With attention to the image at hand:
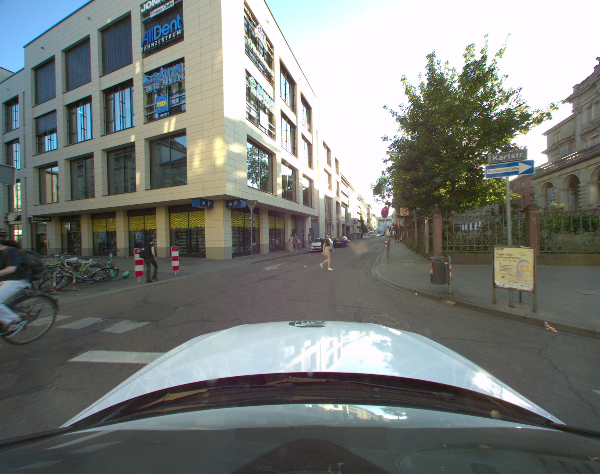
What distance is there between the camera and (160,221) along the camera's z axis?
1630 cm

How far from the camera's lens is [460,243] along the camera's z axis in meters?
10.8

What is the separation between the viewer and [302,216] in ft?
86.6

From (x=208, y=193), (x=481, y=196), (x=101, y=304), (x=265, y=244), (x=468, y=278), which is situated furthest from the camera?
(x=265, y=244)

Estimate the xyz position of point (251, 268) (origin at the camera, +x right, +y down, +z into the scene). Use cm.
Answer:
(-272, 171, 1169)

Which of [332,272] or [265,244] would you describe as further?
[265,244]

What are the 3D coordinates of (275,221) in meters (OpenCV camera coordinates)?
(-2.75, -1.30, 21.26)

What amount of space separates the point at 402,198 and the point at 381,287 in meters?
10.0

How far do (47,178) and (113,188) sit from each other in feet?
32.9

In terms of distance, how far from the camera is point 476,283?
6.93 m

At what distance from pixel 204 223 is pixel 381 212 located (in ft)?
37.4

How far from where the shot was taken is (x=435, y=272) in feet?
19.5

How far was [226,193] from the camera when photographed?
41.1ft

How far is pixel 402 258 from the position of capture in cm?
1418

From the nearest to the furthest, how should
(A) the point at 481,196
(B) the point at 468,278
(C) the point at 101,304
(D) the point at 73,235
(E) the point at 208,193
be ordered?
(C) the point at 101,304, (B) the point at 468,278, (A) the point at 481,196, (E) the point at 208,193, (D) the point at 73,235

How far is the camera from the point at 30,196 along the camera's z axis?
20.4 meters

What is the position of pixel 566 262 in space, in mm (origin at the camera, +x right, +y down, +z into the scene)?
(10239, 1043, 8768)

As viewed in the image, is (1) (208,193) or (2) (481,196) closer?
(2) (481,196)

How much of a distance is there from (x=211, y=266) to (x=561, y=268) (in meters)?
15.3

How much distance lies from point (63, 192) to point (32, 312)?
22475mm

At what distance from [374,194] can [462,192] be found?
3056 centimetres

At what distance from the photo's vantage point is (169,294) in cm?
656
